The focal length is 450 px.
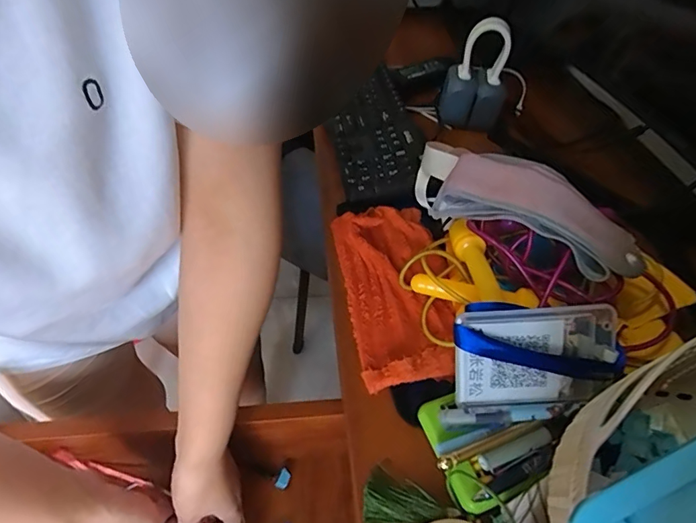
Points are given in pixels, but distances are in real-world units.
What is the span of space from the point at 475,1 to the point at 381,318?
95.0 centimetres

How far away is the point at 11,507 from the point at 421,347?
345 mm

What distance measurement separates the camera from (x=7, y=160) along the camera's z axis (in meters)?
0.20

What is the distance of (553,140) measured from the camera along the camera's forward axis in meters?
0.81

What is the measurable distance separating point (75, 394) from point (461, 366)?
483mm

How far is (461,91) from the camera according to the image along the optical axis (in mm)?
760

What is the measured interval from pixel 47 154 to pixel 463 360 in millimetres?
332

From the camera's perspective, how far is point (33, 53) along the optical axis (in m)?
0.18

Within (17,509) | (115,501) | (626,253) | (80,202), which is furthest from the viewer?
(626,253)

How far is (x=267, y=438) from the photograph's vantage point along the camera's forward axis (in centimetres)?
49.5

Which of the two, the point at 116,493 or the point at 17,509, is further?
the point at 116,493

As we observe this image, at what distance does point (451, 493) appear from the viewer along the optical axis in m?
0.38

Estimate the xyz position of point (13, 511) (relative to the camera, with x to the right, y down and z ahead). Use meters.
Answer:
(-0.230, 0.172, 0.309)

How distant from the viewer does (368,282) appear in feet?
1.71

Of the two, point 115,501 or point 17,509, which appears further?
point 115,501

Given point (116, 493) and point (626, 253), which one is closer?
point (116, 493)

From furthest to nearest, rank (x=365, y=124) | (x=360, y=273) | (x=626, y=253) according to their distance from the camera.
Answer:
(x=365, y=124) → (x=360, y=273) → (x=626, y=253)

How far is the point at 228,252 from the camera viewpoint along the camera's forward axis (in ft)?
1.02

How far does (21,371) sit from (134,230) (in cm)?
33.7

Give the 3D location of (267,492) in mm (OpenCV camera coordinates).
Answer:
(-94, 265, 526)

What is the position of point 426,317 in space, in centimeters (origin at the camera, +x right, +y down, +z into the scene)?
(8.2, 5.8, 47.8)

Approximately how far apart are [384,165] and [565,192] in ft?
0.88

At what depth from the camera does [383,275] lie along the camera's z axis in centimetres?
52.2
